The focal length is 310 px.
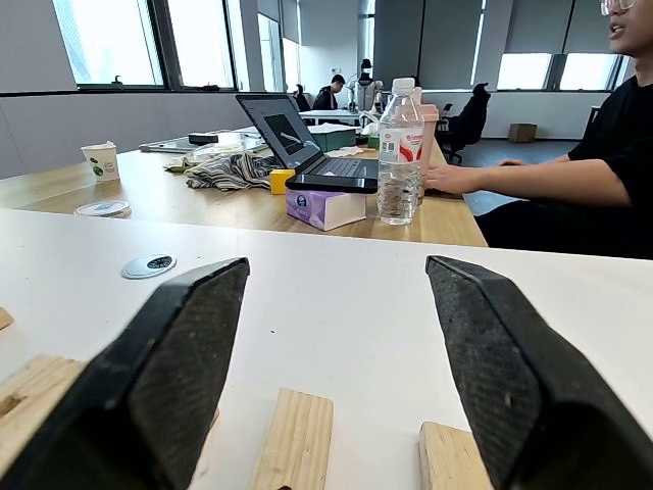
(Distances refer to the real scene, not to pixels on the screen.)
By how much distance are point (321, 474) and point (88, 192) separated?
2.711ft

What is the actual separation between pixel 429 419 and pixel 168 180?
851 millimetres

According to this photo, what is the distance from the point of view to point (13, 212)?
546 mm

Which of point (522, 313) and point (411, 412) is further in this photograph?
point (411, 412)

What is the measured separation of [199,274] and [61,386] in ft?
0.65

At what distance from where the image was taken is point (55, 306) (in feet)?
1.03

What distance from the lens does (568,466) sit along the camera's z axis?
1.99 inches

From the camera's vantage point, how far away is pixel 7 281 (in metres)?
0.35

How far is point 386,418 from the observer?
0.685 ft

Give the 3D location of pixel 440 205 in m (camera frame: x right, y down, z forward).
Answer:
(0.227, -0.104, 0.654)

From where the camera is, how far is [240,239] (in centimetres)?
45.7

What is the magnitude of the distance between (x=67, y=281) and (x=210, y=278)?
0.39 m

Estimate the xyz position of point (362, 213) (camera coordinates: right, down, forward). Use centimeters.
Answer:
(5.5, -7.6, 57.0)

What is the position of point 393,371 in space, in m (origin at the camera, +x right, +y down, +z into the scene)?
(0.048, 0.092, 0.246)

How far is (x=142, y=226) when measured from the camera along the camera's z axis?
49.8 centimetres

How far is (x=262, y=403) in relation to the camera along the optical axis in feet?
0.72

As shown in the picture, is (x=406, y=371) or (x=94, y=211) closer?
(x=406, y=371)

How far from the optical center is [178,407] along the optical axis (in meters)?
0.06

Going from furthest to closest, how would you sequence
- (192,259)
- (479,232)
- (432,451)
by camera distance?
(479,232)
(192,259)
(432,451)

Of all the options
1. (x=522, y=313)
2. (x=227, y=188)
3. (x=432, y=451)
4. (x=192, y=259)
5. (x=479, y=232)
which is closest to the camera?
(x=522, y=313)

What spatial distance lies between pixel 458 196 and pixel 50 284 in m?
0.73

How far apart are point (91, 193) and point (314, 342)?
72.1 cm

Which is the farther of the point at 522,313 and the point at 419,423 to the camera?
the point at 419,423
